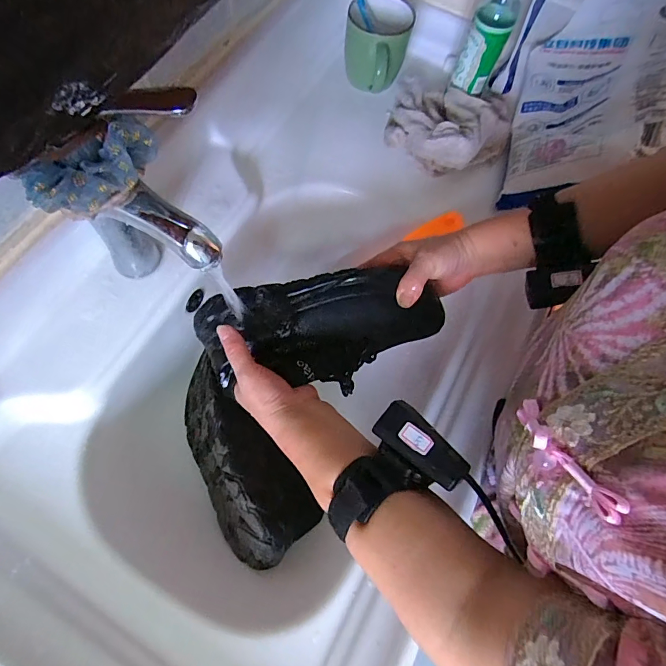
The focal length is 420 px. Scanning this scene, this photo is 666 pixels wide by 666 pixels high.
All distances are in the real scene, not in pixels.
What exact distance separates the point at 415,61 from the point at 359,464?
0.620m

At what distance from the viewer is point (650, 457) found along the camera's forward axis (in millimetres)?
172

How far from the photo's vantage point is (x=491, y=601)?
0.241 metres

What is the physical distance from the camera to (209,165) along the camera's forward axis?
494mm

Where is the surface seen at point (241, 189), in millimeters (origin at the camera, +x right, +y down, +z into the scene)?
(-113, -175, 498)

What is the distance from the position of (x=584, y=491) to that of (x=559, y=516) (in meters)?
0.018

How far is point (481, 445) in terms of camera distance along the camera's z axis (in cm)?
39.6

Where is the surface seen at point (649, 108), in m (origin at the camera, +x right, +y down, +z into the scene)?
(0.337, -0.241, 0.463)

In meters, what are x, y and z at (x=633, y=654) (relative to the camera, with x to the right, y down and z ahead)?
(0.110, 0.118, 0.161)

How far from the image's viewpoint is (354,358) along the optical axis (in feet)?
1.415

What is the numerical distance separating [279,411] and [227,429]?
10.4 centimetres

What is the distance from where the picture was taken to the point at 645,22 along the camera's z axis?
20.87 inches

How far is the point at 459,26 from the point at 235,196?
0.434m

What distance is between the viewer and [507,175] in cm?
53.4

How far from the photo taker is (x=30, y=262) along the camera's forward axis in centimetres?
37.9

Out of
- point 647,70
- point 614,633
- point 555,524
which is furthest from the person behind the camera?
point 647,70

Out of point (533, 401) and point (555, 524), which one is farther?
point (533, 401)

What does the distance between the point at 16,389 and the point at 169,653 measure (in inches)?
10.57

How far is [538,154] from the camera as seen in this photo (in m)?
0.510

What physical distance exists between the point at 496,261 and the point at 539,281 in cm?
4.3

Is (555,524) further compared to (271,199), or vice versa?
(271,199)

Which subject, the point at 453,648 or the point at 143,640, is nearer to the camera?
the point at 453,648

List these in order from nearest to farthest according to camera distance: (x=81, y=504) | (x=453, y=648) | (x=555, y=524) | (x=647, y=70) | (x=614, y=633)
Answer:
(x=614, y=633) < (x=555, y=524) < (x=453, y=648) < (x=81, y=504) < (x=647, y=70)
